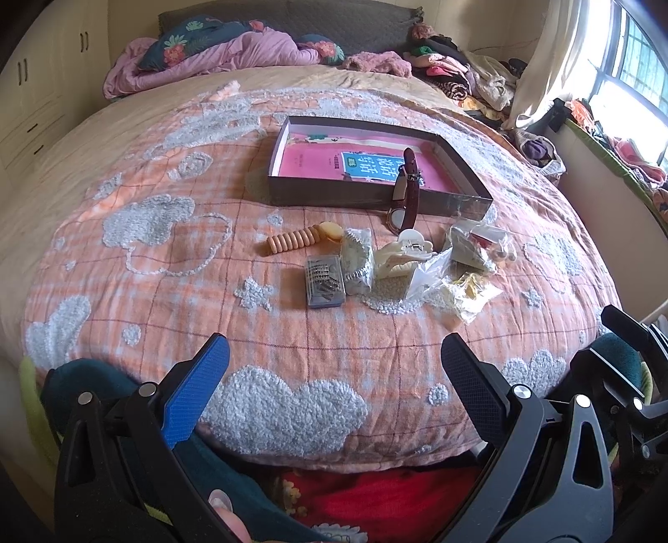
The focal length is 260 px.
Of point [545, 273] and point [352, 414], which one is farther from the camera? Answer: point [545, 273]
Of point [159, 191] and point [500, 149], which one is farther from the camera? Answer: point [500, 149]
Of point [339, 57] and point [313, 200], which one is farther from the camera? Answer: point [339, 57]
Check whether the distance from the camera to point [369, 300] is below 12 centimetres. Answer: no
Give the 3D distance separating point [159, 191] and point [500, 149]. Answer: 80.3 centimetres
